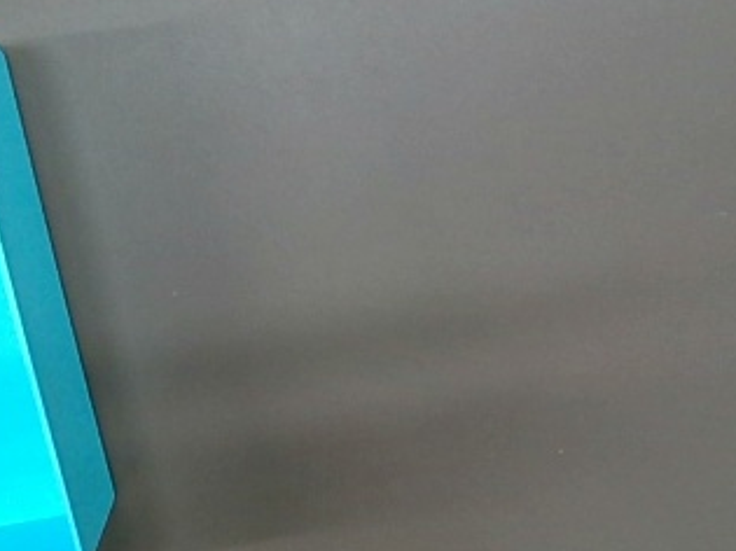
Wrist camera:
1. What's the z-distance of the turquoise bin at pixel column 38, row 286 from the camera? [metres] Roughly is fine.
I'd say 0.50 m.
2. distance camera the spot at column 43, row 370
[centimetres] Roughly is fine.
I'd say 48 cm.
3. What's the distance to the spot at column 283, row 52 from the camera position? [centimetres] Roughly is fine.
It's about 53 cm away.
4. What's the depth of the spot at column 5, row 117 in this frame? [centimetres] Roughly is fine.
Roughly 50 cm.
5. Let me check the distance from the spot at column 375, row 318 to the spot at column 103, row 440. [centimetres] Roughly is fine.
I'd say 19 cm.
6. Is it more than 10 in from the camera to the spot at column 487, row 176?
Yes
